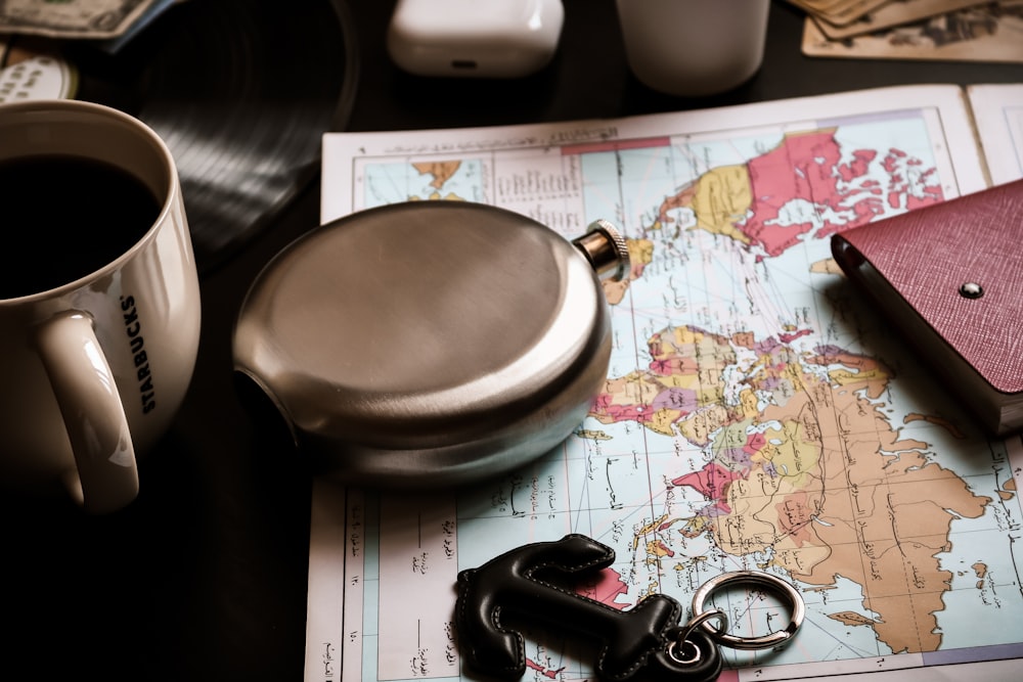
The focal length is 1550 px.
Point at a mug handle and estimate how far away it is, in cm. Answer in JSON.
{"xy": [89, 412], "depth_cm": 37.2}
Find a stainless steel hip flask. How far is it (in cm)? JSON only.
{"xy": [430, 339], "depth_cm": 43.4}
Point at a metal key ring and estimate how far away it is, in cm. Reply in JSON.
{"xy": [755, 580], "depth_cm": 41.7}
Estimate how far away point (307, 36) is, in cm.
56.6
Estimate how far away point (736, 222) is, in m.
0.498
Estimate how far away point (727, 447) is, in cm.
44.6
